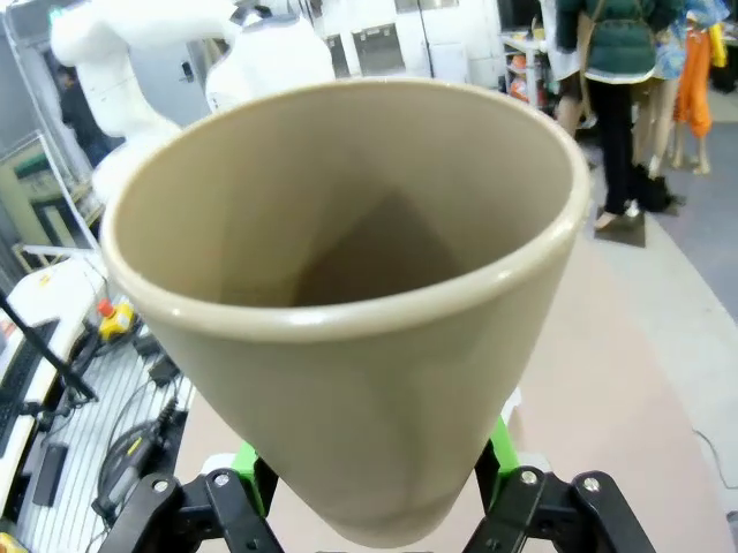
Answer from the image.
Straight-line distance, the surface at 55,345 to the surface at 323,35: 346.5 cm.
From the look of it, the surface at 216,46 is 307.8 cm from the camera.
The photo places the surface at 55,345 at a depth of 83.6 cm.
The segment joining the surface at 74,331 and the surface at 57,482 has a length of 40.1 cm.
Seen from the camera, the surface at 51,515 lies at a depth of 55.2 cm.
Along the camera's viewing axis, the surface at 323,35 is 326.2 cm out.
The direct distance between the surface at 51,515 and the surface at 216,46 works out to 369.9 cm.
